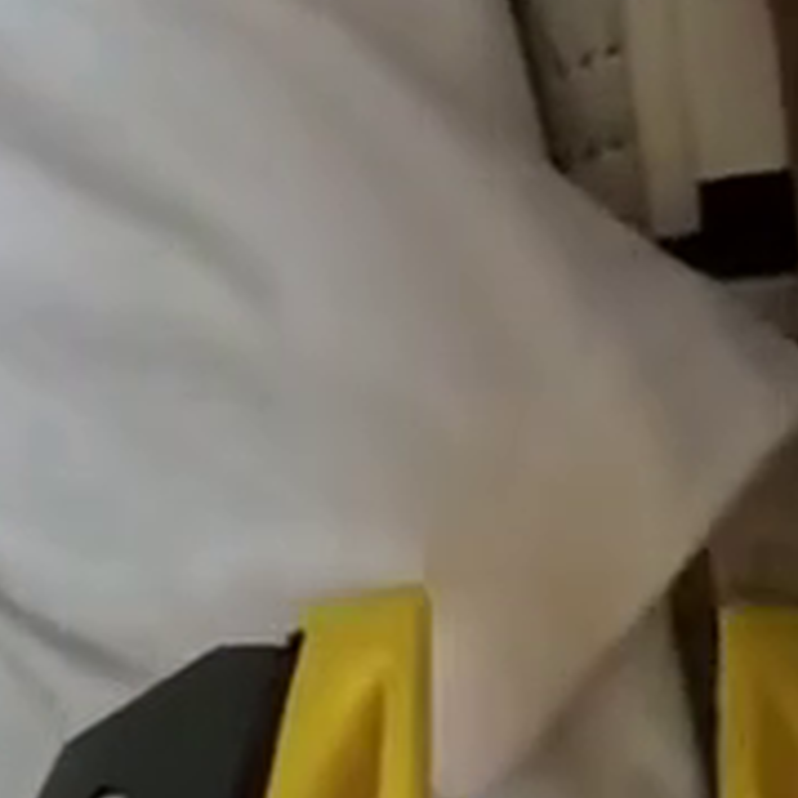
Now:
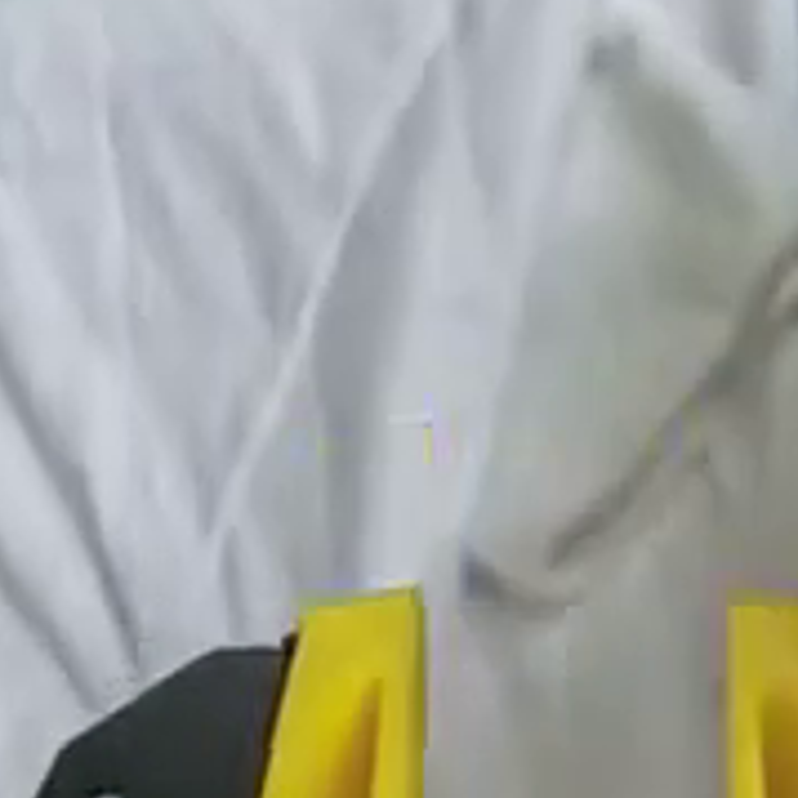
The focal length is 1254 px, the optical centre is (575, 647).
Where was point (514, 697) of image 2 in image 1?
[66, 163]
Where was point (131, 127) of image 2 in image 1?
out of view
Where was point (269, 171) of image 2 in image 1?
out of view
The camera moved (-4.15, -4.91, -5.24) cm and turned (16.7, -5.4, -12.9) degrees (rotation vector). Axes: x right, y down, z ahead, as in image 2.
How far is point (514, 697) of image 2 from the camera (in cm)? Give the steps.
Same point in image 1: (66, 163)
Lens distortion: too large to triangulate
Estimated depth: about 27.8 cm
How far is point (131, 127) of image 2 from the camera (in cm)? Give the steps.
Same point in image 1: out of view, so can't triangulate
Estimated depth: about 34.2 cm
